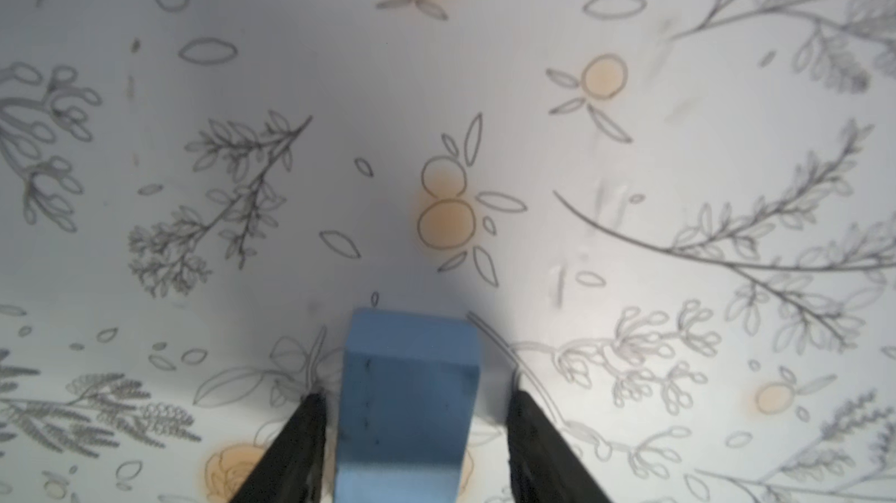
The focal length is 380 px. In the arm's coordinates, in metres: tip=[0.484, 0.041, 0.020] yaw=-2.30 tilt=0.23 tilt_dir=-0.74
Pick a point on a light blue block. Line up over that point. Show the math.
Light blue block: pixel (411, 362)
Going straight down, the gripper lands at: (411, 408)
Error right in the image ≈ 0.001 m
Error up in the image ≈ 0.022 m
Image right, in the arm's axes = (cos(yaw), sin(yaw)) = (cos(-2.30), sin(-2.30)) = (-0.666, -0.746)
Image up, in the arm's axes = (-sin(yaw), cos(yaw)) = (0.746, -0.666)
Move = error right × image right + error up × image up = 0.001 × (-0.666, -0.746) + 0.022 × (0.746, -0.666) = (0.016, -0.015) m
New position = tip + move = (0.484, 0.041) + (0.016, -0.015) = (0.500, 0.026) m
Distance to move = √(0.016² + (-0.015)²) = 0.022 m
Lined up to begin with (within 0.02 m)? 0.022 ≥ 0.02, so no
